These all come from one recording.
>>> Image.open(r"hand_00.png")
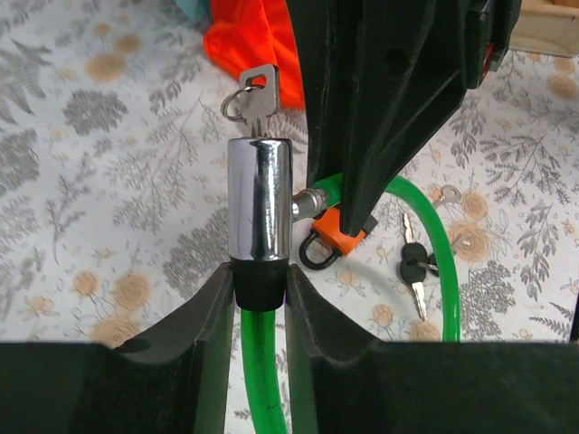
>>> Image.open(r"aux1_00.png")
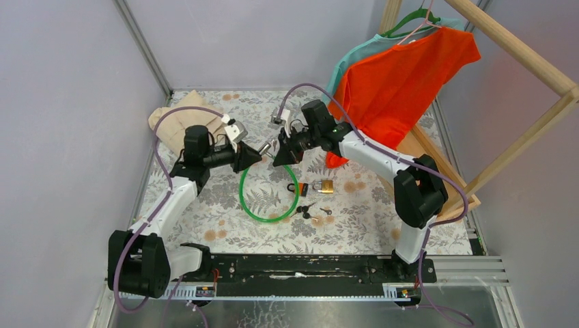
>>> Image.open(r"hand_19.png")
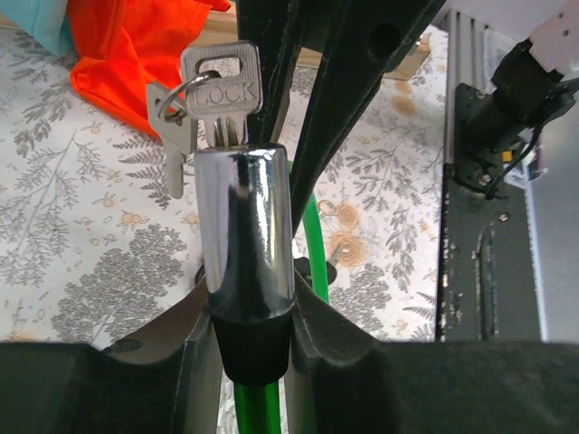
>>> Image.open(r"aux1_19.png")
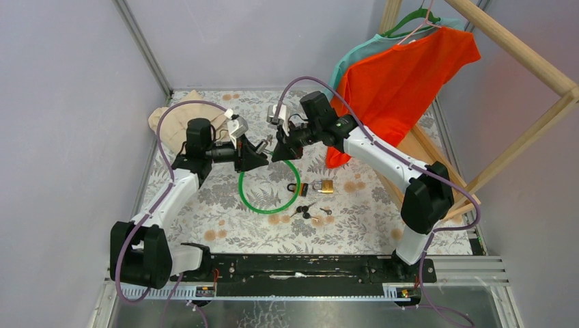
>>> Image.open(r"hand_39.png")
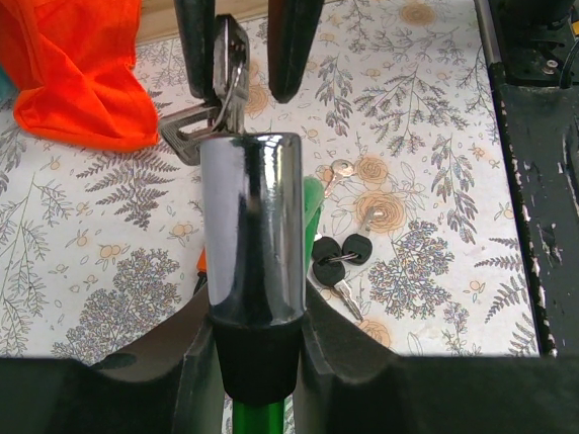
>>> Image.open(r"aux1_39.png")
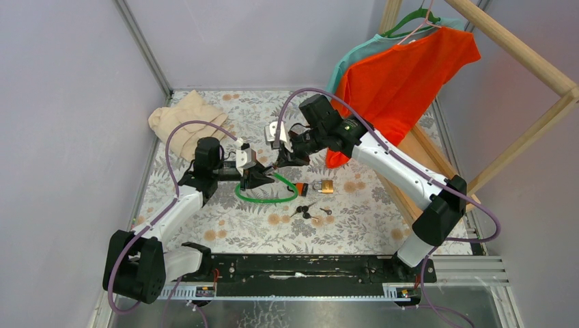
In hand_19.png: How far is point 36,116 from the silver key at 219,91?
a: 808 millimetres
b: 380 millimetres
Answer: b
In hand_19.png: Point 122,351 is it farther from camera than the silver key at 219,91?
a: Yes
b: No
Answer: b
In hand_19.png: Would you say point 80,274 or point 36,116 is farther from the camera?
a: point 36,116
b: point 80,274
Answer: a
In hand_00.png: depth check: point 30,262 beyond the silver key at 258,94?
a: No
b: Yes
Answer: b
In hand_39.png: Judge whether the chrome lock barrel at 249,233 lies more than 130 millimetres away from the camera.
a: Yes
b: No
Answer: b
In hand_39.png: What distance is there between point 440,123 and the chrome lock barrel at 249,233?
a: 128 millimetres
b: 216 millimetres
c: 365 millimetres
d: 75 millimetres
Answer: c
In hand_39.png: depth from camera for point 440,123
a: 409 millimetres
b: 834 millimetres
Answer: a
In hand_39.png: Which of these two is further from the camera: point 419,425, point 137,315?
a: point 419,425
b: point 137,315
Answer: b
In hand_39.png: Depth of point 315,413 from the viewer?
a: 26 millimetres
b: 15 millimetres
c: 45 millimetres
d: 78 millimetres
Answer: d
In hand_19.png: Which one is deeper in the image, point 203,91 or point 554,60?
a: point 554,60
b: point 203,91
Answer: a
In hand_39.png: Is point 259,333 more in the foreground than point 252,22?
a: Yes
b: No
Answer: a
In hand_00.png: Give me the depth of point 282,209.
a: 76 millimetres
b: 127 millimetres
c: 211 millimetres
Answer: b
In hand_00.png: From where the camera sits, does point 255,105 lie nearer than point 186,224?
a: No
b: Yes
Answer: b
